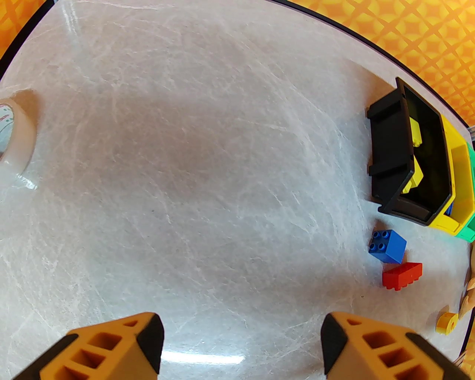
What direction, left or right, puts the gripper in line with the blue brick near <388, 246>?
right
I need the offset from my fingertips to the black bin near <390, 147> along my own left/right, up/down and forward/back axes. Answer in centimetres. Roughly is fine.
21 right; 2 up; 20 forward
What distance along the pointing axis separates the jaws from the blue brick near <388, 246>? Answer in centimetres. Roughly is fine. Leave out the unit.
13
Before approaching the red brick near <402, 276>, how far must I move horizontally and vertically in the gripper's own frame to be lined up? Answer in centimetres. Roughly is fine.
22 right; 12 down
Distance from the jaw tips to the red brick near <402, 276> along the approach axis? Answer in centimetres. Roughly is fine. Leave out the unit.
11
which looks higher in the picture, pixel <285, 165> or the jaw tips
pixel <285, 165>
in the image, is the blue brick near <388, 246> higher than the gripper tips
yes
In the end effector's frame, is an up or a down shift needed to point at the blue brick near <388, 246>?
down
